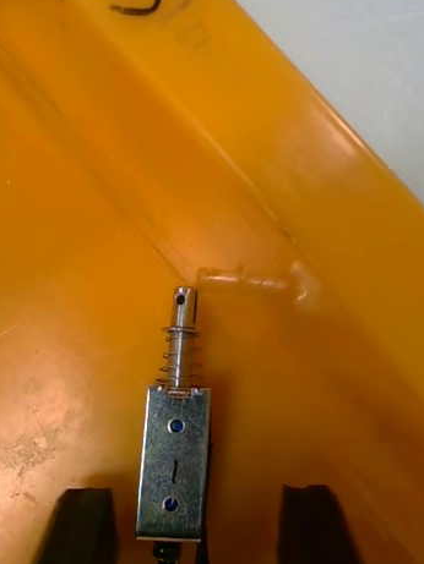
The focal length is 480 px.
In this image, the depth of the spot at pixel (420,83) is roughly 137mm.
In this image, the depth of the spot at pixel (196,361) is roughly 116mm.
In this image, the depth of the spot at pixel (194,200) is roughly 73mm.
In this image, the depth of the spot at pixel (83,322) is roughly 116mm.
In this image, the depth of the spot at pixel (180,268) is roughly 114mm.
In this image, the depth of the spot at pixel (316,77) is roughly 135mm.
